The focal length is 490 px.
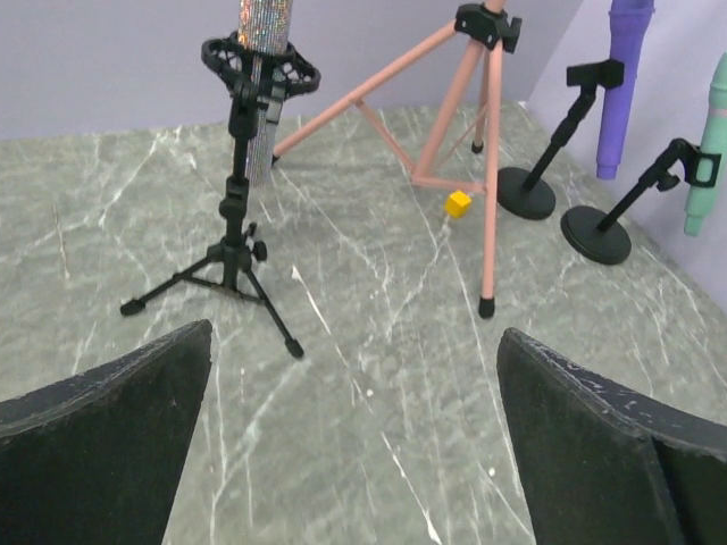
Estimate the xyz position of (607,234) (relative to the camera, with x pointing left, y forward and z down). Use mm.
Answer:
(-379, 752, -59)

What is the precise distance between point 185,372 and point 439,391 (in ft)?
1.39

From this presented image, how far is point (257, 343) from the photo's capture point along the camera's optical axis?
1.648 feet

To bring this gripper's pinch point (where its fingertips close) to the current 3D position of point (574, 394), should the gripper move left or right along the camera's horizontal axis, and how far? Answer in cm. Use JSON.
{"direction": "right", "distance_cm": 4.3}

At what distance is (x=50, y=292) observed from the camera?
18.88 inches

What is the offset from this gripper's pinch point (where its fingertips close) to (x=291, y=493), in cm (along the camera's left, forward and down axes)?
(5.9, 27.1, 17.2)

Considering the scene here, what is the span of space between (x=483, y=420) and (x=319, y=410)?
0.569ft

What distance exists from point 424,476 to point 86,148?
0.55 meters

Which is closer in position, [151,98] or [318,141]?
[151,98]

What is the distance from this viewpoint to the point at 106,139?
0.63 metres

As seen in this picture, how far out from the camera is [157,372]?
112 mm

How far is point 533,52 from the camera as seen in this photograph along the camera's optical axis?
0.91m

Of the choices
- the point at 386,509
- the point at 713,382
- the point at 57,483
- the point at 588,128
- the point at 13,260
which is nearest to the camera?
the point at 57,483

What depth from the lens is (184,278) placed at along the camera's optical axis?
47.6 centimetres

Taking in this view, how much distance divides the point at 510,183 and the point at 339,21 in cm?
34.9

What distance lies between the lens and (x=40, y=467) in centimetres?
7.4

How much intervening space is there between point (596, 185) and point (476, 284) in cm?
39.0

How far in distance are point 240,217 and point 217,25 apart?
0.33 meters

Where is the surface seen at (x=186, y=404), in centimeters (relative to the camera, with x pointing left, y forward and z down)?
(4.7, 13.0, 3.5)

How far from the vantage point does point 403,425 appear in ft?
1.59

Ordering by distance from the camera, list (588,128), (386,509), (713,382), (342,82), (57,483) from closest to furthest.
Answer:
(57,483)
(386,509)
(713,382)
(342,82)
(588,128)

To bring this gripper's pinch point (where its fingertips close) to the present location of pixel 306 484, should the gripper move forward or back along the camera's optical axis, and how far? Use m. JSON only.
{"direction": "forward", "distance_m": 0.279}

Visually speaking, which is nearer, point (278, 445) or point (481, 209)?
point (278, 445)

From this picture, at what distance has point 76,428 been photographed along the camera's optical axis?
0.08 m

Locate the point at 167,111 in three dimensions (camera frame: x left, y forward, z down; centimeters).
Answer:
(26.2, 66.1, -21.5)

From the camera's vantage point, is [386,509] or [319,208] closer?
[386,509]

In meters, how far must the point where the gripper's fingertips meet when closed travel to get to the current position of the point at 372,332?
0.40
